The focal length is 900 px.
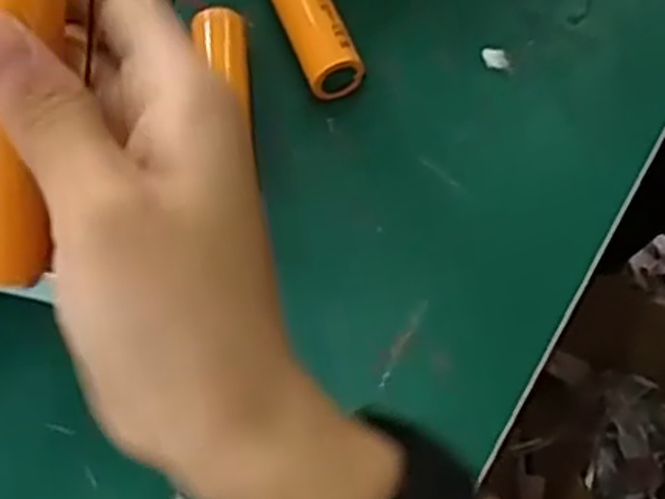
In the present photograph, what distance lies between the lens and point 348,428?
0.646 feet

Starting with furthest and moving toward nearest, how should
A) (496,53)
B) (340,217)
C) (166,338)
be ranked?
1. (496,53)
2. (340,217)
3. (166,338)

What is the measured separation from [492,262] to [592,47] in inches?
4.40

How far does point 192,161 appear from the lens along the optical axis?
0.183m

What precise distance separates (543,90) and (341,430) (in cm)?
22.3

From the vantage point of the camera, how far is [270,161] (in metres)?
0.357

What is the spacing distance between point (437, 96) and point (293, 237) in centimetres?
8.6

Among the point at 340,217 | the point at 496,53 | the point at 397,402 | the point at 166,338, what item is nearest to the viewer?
the point at 166,338

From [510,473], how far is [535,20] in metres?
0.541

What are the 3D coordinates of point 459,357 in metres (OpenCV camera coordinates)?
(0.045, 0.038, 0.318)

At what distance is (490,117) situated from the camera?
0.368 meters

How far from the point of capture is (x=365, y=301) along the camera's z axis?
330 millimetres

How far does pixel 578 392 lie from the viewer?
85.7 cm

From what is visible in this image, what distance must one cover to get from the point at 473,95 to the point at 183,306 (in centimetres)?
22.7

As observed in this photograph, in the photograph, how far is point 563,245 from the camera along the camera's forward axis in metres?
0.338

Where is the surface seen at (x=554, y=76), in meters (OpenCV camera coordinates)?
(0.090, -0.069, 0.378)

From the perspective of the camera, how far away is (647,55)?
383 mm

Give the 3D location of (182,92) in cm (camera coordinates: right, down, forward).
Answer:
(-3.1, -3.2, 19.0)

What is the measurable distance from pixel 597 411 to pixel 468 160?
56.9 centimetres

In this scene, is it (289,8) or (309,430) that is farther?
(289,8)

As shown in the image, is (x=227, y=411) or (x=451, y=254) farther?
(x=451, y=254)

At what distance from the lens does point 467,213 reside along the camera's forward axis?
0.346 meters
